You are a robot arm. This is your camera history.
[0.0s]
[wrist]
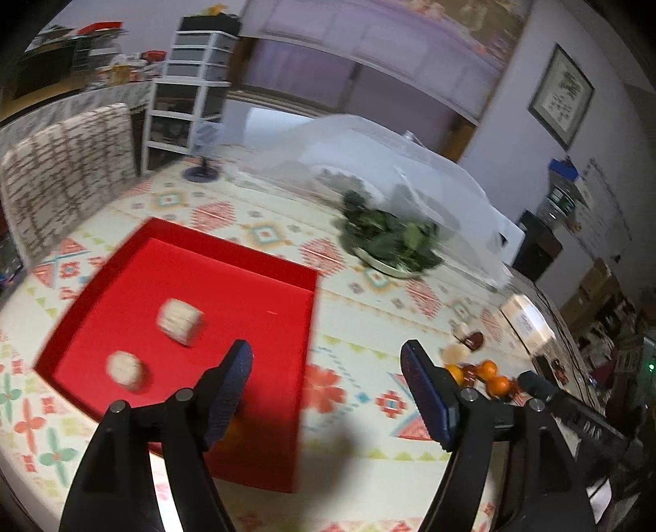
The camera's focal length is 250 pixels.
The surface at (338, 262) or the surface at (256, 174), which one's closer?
the surface at (338, 262)

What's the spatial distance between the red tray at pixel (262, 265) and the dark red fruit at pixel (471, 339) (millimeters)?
316mm

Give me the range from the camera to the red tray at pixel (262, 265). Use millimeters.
292mm

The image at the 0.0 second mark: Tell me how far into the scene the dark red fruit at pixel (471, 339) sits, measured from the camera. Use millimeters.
329mm

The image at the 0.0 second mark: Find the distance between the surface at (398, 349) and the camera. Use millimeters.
301mm

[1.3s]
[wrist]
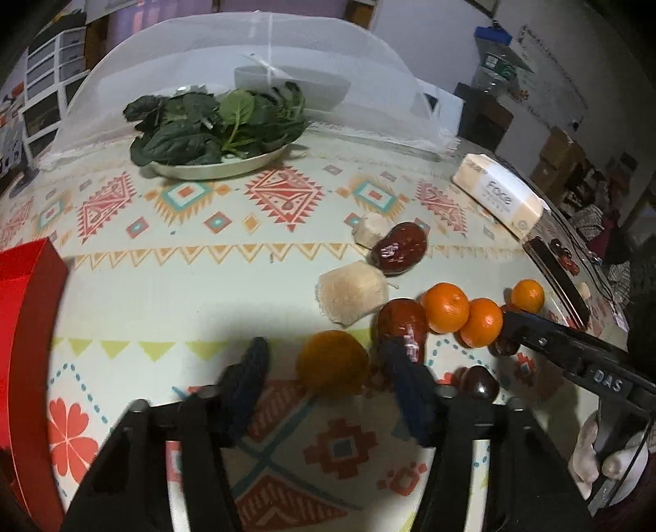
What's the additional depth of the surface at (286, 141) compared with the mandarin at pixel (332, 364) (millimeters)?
121mm

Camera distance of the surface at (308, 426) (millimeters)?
109mm

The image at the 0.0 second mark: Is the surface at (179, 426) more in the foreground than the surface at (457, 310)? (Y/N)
Y

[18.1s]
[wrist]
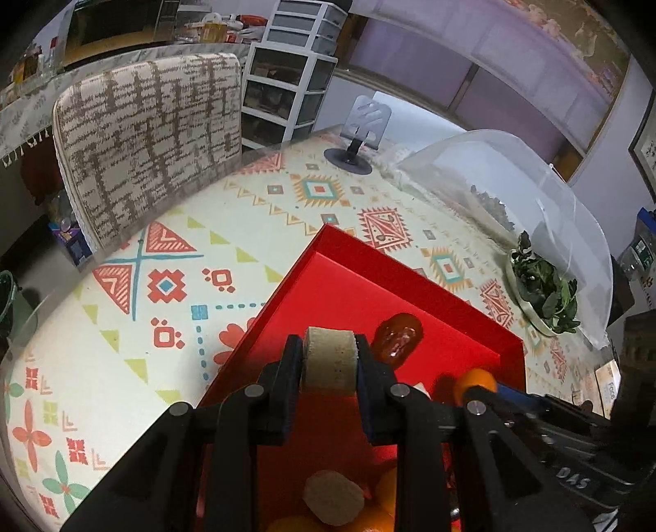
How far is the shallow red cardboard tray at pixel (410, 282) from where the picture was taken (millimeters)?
206mm

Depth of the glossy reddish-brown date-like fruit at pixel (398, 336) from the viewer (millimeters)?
165mm

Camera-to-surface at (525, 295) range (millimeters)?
280mm

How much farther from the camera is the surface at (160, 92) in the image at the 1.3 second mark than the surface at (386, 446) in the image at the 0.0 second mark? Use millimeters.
100mm

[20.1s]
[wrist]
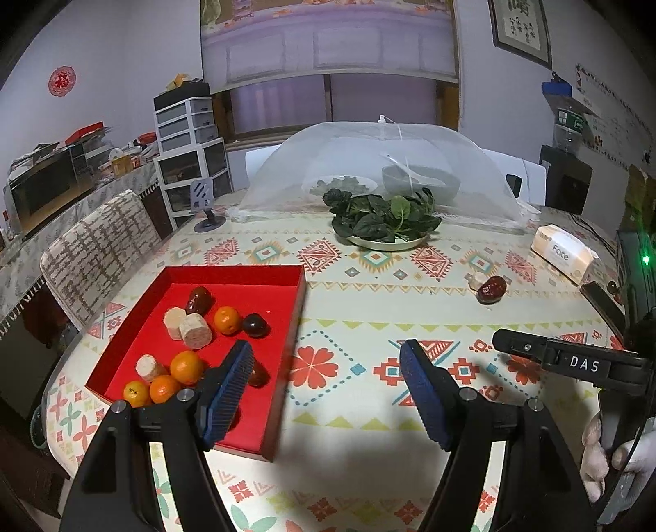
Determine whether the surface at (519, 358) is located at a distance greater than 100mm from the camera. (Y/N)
Y

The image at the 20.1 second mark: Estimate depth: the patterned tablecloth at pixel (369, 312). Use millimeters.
304mm

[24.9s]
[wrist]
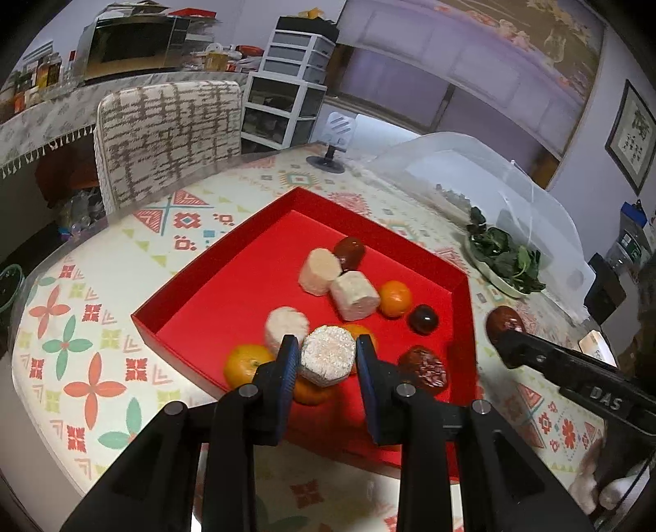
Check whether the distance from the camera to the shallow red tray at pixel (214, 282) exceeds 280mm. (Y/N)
N

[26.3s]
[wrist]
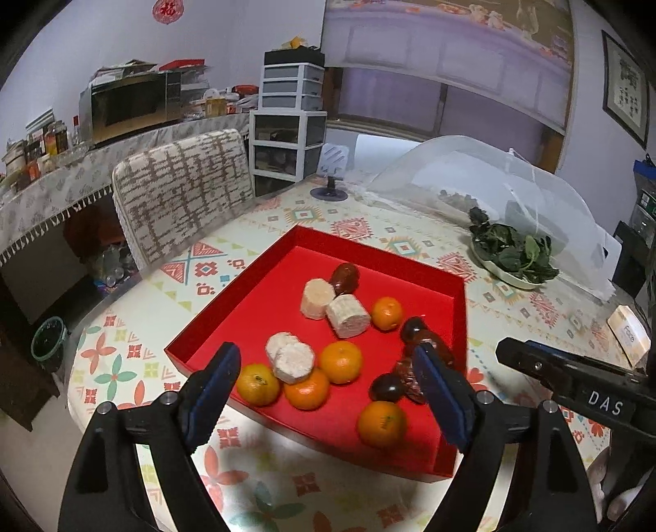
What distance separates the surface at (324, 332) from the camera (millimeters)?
241mm

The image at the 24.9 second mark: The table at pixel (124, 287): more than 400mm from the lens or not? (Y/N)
N

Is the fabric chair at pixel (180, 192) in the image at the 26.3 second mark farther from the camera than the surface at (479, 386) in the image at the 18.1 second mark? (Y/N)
Y

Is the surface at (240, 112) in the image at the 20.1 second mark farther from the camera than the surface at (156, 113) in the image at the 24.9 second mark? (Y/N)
Y

